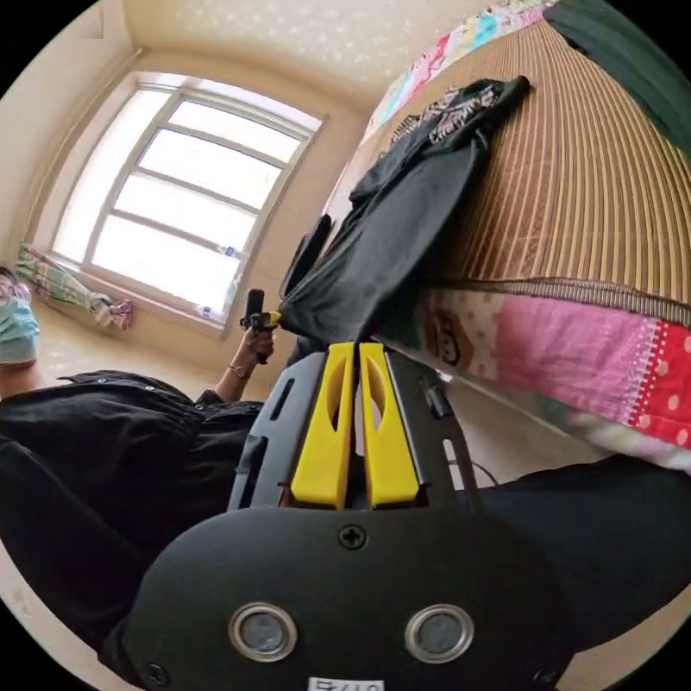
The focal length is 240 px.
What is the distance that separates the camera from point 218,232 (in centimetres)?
154.4

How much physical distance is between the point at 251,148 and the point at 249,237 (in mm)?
780

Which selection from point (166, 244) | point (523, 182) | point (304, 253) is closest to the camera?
point (523, 182)

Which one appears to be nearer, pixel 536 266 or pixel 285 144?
pixel 536 266

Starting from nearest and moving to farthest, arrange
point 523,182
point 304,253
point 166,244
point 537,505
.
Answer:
point 537,505 → point 523,182 → point 304,253 → point 166,244

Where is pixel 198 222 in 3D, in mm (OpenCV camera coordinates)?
(-1097, -920, 1478)

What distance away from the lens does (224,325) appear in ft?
5.272

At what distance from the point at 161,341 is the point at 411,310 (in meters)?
1.829

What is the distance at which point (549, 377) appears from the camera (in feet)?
0.427

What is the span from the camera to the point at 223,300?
164.4cm

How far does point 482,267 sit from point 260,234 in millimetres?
1684

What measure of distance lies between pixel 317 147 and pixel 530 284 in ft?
6.415

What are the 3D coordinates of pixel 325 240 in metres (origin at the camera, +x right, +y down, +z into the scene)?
(-0.080, -0.416, 0.904)

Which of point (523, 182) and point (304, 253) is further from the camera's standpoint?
point (304, 253)

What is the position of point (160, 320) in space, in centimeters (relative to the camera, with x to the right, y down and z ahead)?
(-131.1, -18.2, 142.1)

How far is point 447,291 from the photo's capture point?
223mm

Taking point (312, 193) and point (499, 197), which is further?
point (312, 193)

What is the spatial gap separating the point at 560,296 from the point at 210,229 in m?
1.993

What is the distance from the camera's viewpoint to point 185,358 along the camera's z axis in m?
1.543

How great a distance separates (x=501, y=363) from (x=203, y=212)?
6.672 ft

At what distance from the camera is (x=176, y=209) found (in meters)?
1.398

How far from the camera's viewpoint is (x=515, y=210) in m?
0.169

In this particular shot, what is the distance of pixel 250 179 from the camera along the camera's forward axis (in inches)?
60.25
